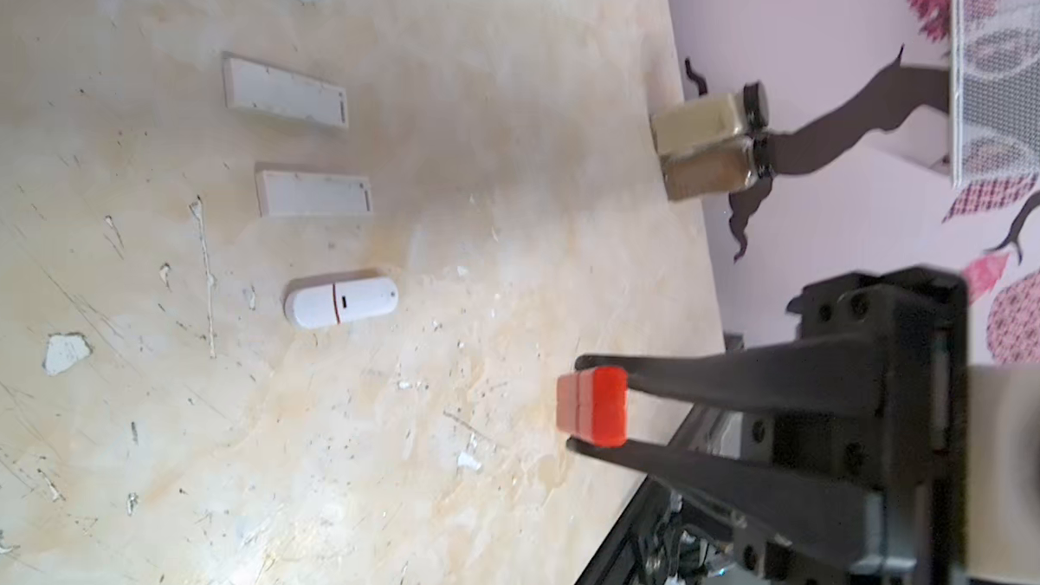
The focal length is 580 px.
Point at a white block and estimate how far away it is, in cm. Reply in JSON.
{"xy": [261, 87], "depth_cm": 24.2}
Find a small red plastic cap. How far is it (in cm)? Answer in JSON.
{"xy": [590, 391], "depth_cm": 15.3}
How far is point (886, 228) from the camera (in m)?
0.695
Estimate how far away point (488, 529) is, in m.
0.354
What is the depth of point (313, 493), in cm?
25.7
